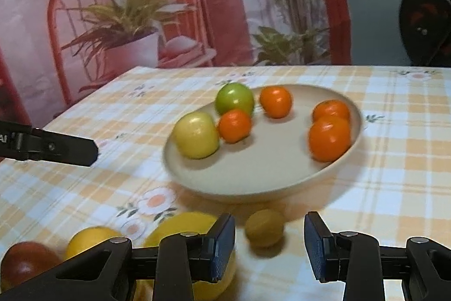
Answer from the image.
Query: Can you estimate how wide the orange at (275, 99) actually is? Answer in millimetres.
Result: Somewhere near 36 mm.
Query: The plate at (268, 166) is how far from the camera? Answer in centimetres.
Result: Somewhere near 29.2 cm.
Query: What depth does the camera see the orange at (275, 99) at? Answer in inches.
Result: Somewhere near 13.8 in.
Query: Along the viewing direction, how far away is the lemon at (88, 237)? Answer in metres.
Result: The camera is 0.173 m from the lemon at (88, 237).
